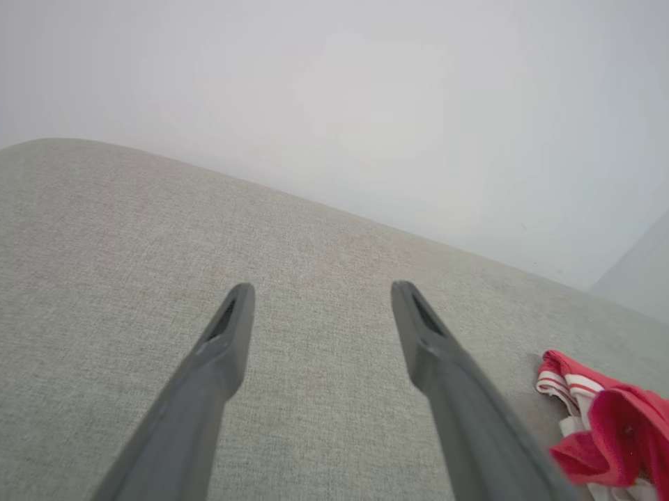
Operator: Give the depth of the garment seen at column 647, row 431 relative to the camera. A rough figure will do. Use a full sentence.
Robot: By my estimate, the garment seen at column 647, row 431 is 20 cm from the camera.
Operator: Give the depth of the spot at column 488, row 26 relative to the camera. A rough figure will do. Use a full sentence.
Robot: By my estimate, the spot at column 488, row 26 is 49 cm from the camera.
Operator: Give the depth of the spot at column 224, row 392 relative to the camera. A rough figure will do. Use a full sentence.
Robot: By my estimate, the spot at column 224, row 392 is 8 cm from the camera.
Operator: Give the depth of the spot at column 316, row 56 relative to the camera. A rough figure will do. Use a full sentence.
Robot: By my estimate, the spot at column 316, row 56 is 50 cm from the camera.
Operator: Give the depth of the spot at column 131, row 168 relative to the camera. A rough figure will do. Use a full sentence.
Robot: By my estimate, the spot at column 131, row 168 is 36 cm from the camera.
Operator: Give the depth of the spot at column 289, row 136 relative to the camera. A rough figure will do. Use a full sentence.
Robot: By my estimate, the spot at column 289, row 136 is 55 cm from the camera.
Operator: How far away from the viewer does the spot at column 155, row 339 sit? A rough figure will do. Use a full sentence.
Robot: From the lens, the spot at column 155, row 339 is about 20 cm away.
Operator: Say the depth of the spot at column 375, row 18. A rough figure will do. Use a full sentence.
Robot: Seen from the camera, the spot at column 375, row 18 lies at a depth of 48 cm.
